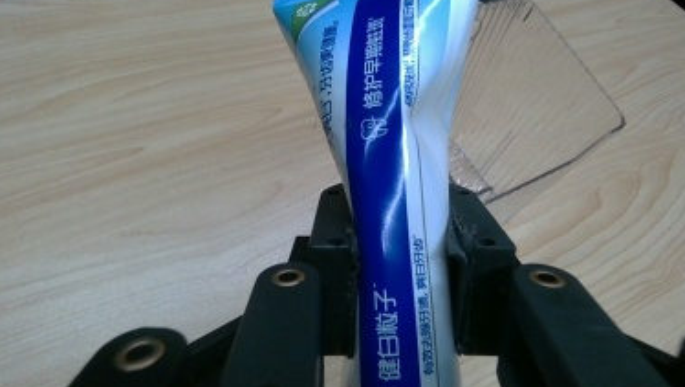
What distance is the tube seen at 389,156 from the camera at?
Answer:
~8.1 cm
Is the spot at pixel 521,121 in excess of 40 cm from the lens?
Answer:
Nope
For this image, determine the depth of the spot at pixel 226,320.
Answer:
~21.9 cm
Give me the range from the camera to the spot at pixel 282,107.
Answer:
~30.1 cm
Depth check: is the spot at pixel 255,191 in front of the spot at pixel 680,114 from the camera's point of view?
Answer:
Yep
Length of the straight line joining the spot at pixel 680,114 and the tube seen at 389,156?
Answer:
~42.8 cm
